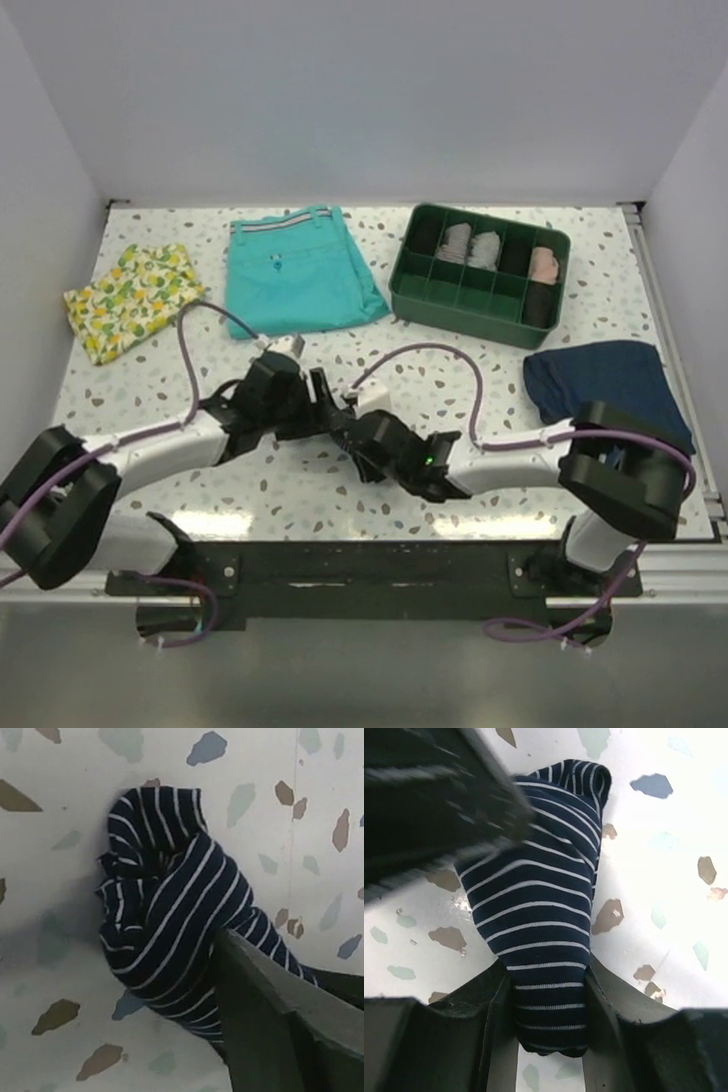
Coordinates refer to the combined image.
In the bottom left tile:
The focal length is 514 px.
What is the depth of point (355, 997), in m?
0.174
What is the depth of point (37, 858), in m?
0.170
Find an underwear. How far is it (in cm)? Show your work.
Location: (163, 917)
Edge pixels: (109, 966), (247, 881)
Size in pixels = sqrt((247 - 109)^2 + (966 - 881)^2) = 162 px
Real size: about 5.4 cm
Distance from the camera = focal length * real size / size in pixels = 514 * 5.4 / 162 = 17.1 cm
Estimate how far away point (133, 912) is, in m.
0.161
